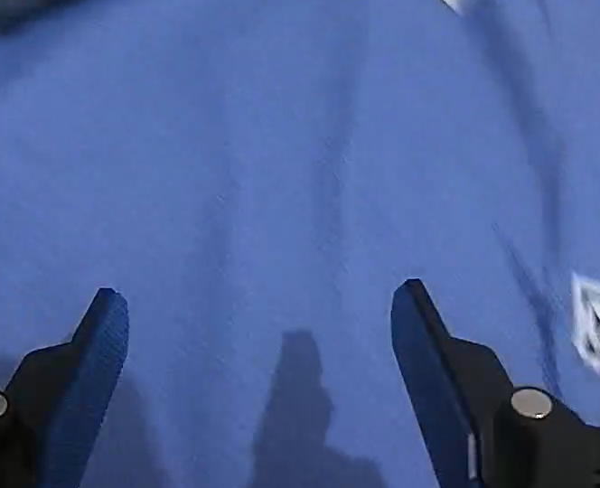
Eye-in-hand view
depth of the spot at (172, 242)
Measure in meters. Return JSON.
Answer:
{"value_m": 0.174}
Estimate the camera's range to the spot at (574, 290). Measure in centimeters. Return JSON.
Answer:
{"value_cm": 19.3}
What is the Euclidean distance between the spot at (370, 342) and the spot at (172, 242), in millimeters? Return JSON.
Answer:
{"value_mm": 70}
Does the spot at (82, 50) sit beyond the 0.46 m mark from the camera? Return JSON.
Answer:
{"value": false}
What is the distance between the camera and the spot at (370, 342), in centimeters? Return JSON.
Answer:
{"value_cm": 17.1}
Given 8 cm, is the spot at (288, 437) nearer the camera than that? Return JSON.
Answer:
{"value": false}
